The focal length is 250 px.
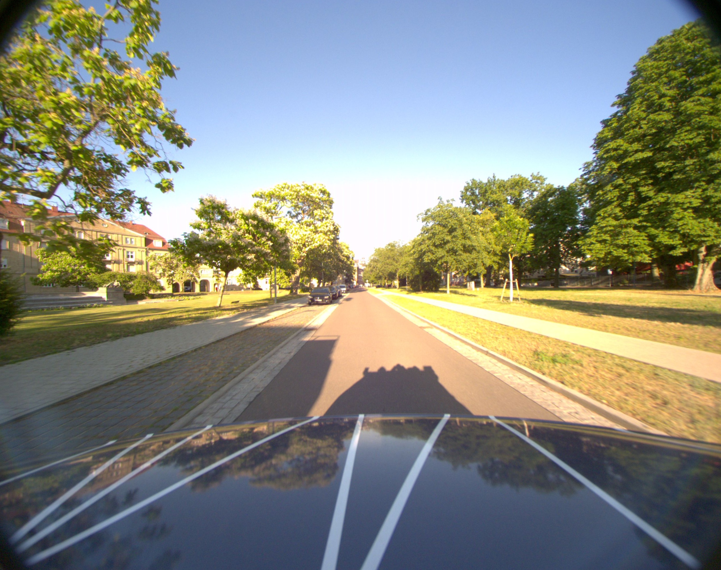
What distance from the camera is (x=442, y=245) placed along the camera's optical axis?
26.3m

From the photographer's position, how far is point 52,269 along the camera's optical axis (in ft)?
153

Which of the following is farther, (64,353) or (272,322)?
(272,322)

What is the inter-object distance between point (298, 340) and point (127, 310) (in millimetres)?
30528

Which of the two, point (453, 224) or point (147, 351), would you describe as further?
point (453, 224)

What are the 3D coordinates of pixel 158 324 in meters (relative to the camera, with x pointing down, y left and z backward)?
(1.40, 7.91, -9.84)

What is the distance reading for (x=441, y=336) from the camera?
8.22 m

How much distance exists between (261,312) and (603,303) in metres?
19.1

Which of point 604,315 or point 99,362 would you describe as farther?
point 604,315

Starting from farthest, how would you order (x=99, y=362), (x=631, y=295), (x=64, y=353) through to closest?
(x=631, y=295), (x=64, y=353), (x=99, y=362)

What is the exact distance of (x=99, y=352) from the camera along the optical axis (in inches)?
246

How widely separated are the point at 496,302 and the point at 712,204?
14776mm

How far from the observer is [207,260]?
1254 cm

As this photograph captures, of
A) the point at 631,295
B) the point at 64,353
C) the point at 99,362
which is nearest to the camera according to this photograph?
the point at 99,362

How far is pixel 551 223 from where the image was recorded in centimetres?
3715

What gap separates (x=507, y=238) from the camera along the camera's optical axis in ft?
48.0

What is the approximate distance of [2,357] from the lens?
17.7 feet

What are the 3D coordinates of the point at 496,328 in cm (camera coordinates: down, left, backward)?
(133, -444, -834)

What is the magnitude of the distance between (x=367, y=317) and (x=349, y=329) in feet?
11.2

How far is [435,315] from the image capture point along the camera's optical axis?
12403 millimetres

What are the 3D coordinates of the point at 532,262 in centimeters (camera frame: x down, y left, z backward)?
(-392, -2693, -3992)

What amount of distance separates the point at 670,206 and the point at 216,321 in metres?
28.5

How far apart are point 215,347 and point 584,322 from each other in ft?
37.3
